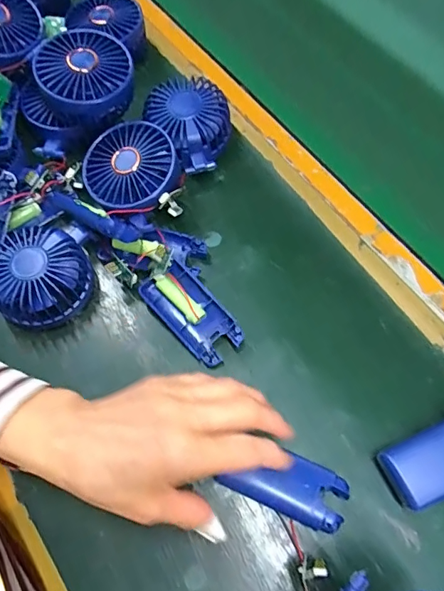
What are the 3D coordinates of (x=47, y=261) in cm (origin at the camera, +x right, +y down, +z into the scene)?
(-14.3, -2.8, 35.2)

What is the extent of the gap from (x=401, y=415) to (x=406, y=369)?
0.126 ft

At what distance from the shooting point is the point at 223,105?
0.437m

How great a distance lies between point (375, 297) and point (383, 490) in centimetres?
15.8

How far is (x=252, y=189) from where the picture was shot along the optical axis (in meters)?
0.436

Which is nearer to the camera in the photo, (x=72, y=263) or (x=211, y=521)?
(x=211, y=521)

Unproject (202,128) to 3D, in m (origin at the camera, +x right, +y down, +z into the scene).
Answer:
(-0.019, -0.158, 0.420)

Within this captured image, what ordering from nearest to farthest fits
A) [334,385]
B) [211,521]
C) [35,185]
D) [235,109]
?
[211,521], [334,385], [35,185], [235,109]

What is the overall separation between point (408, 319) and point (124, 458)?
0.892 feet

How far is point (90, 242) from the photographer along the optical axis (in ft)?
1.273

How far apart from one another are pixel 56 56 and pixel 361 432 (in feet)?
1.345

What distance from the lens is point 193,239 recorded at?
399 millimetres

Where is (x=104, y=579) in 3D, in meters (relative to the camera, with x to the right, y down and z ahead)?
(-0.081, 0.197, 0.292)

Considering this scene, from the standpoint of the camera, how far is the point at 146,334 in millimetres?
373

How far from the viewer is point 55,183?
0.411 m

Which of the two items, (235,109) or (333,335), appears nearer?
(333,335)

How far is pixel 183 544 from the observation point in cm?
30.5

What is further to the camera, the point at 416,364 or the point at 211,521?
the point at 416,364

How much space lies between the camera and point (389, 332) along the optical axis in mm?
378

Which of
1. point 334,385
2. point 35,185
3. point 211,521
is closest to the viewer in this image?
point 211,521

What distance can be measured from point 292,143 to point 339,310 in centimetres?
19.1

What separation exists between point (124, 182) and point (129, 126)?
0.177 feet

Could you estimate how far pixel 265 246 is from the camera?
0.413 metres
